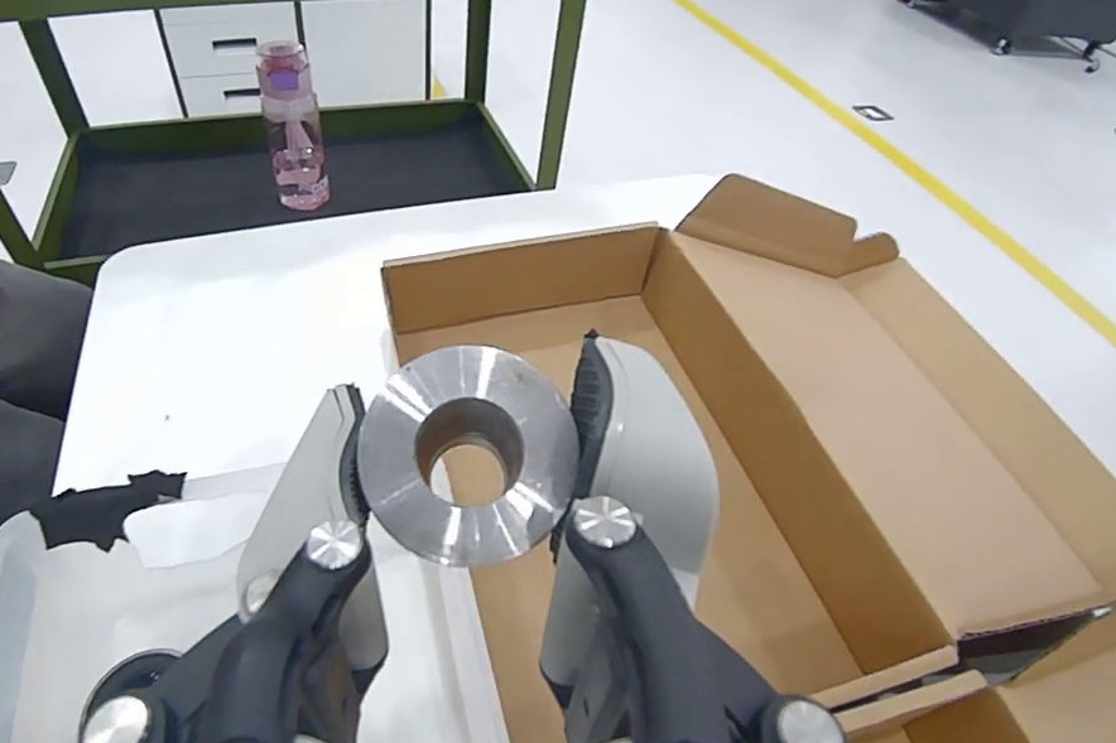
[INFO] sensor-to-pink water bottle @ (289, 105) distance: 0.768 meters
